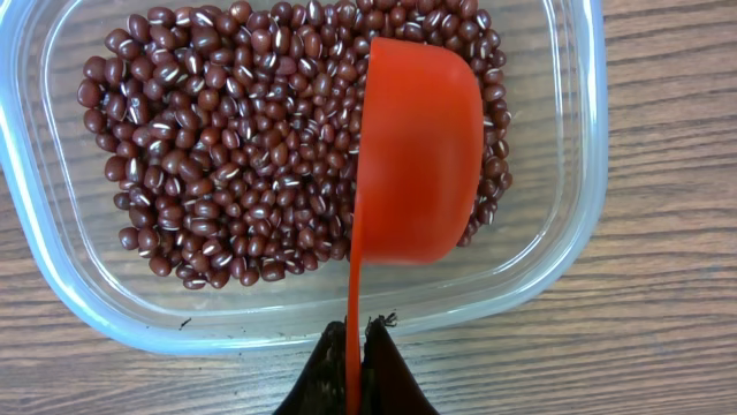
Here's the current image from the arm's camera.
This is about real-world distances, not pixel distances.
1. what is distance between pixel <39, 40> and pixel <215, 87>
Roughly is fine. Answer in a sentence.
The estimated distance from pixel <215, 87> to pixel <39, 40> is 92 millimeters.
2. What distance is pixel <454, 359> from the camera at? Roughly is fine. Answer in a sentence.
Along the camera's viewing axis, pixel <454, 359> is 188 millimeters out.
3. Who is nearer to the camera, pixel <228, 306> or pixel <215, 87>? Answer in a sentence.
Of pixel <215, 87> and pixel <228, 306>, the one nearer the lens is pixel <215, 87>.
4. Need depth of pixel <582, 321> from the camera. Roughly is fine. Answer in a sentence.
From the lens, pixel <582, 321> is about 186 millimeters away.
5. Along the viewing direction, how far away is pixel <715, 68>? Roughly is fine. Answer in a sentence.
The estimated depth of pixel <715, 68> from the camera is 166 millimeters.
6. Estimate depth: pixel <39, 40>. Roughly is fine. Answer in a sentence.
Pixel <39, 40> is at a depth of 159 millimeters.
